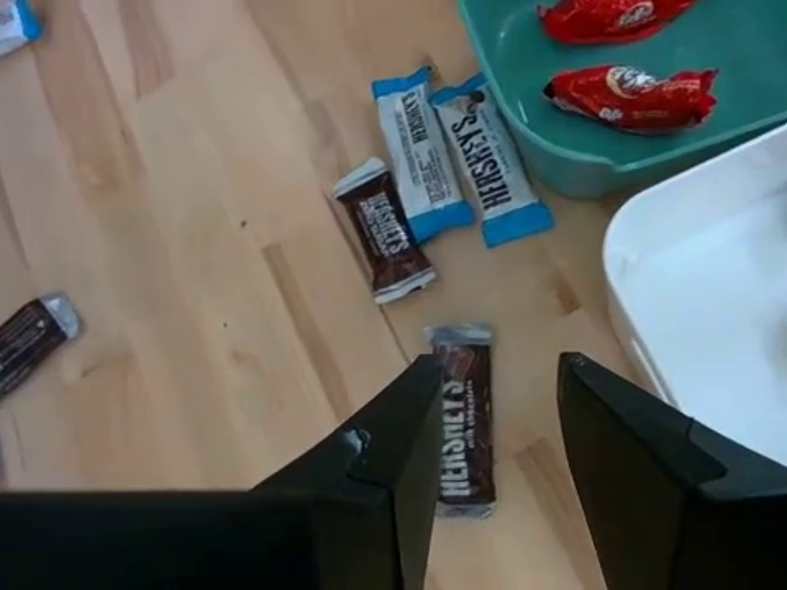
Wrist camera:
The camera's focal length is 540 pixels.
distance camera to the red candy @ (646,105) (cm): 24.4
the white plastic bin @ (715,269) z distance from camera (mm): 244
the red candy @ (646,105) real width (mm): 28
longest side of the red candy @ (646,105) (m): 0.077
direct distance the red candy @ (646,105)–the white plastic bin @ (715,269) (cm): 8.1
